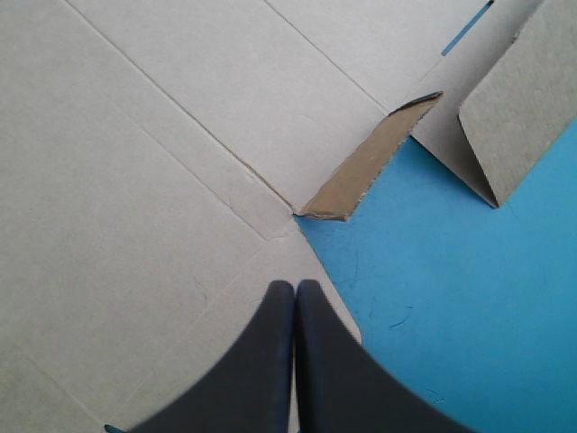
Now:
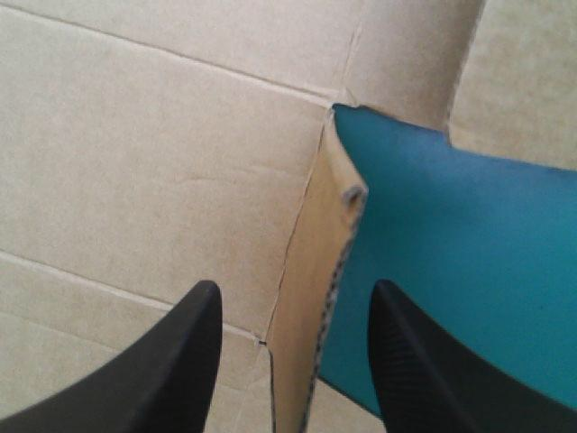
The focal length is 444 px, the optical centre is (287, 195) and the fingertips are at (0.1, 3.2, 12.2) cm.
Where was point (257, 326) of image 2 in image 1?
[297, 204]
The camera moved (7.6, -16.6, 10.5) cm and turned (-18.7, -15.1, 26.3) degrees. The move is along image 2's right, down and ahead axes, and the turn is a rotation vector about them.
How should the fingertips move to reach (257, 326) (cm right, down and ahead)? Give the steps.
Match in image 1: (297, 204)
Lens distortion: small
With the camera's turn undone = (297, 204) rotated by (18.7, 15.1, -26.3) degrees = (386, 22)
Shift in y = 22 - 326 = -304 px
Pixels from centre = 22 - 195 = -173 px
Depth = (focal length * move down - pixels from centre * move ahead) / shift = (444 * (-16.6) - (-173) * 10.5) / (-304) = (-7370.4 - (-1816.5)) / (-304) = -5553.9 / (-304) = 18.3 cm
Right of the camera = (x - centre x) * depth / focal length = (257 - 287) * 18.3 / 444 = -1.2 cm
Down from the camera = (y - centre y) * depth / focal length = (326 - 195) * 18.3 / 444 = 5.4 cm
Offset = (right, down, depth) - fingertips = (-1.2, 5.4, 18.3) - (0.1, 3.2, 12.2) = (-1.3, 2.2, 6.1) cm
Would the fingertips close on that exact spot? no
